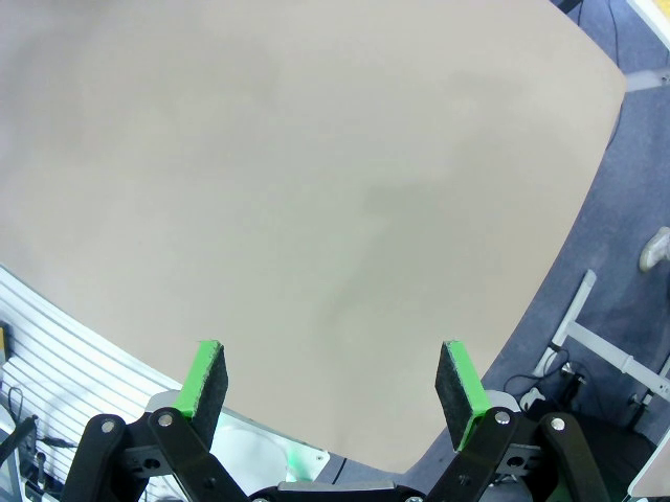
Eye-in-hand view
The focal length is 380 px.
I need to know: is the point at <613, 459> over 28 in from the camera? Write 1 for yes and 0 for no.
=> 1
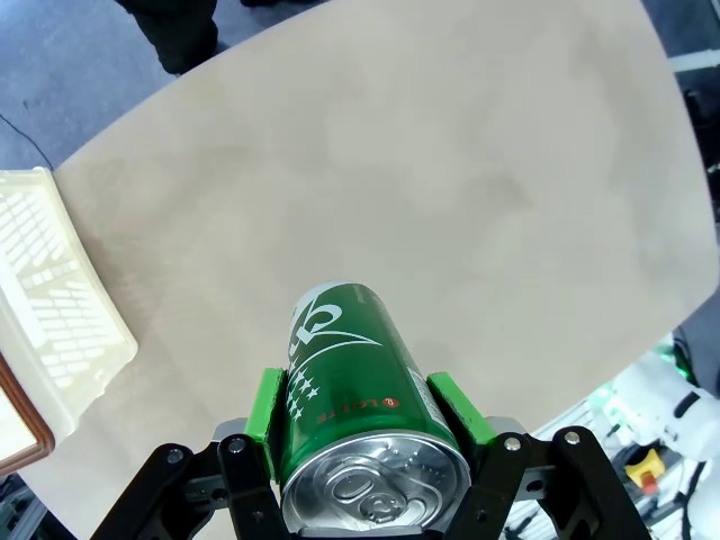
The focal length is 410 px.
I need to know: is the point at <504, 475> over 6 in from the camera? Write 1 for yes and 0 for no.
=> 0
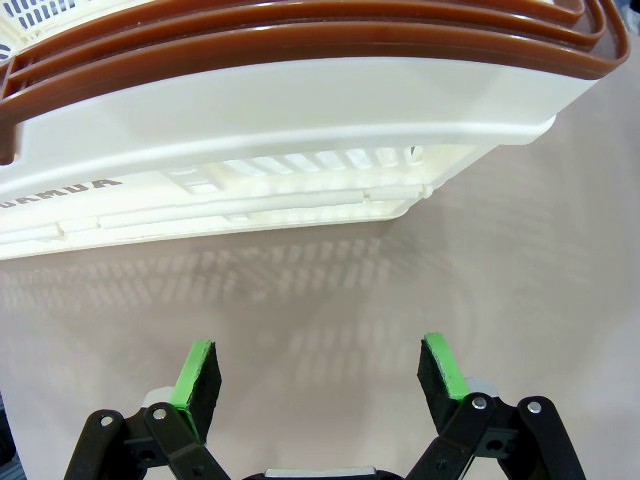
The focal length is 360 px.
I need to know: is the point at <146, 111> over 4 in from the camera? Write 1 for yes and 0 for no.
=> 0
